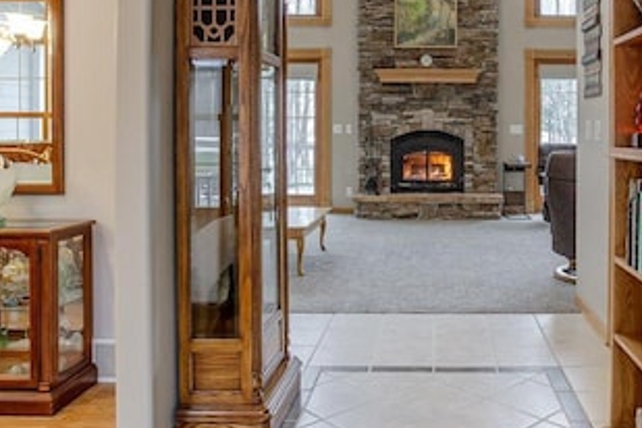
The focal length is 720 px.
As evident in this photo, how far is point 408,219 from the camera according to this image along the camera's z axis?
9.02 m

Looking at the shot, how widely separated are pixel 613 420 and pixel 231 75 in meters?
1.82

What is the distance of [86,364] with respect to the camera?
136 inches

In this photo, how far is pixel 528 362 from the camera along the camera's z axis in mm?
3450

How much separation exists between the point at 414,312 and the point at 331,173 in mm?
5281

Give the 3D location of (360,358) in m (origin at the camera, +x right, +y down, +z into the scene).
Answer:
(0.21, 0.71, 3.66)

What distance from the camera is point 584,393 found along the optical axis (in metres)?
3.01

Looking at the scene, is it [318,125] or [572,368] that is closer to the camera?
[572,368]

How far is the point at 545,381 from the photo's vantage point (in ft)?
10.4

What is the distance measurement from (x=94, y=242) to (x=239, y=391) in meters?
1.20

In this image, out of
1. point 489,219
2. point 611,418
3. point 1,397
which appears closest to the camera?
point 611,418

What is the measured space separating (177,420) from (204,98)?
44.9 inches

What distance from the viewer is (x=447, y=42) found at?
9063mm

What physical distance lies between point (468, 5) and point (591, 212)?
5652 mm

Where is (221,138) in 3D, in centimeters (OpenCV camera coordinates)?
(-36, -29, 275)

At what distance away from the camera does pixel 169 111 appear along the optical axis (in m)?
2.58

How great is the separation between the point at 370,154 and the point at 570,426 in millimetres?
6827

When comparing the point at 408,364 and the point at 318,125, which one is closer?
the point at 408,364

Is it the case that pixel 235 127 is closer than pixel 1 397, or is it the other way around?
pixel 235 127

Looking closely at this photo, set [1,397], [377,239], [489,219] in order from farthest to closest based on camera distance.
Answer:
[489,219], [377,239], [1,397]

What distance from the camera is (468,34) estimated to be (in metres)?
9.02

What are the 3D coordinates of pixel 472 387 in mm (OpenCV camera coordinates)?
(671, 759, 3163)

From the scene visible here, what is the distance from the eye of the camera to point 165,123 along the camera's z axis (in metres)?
2.56
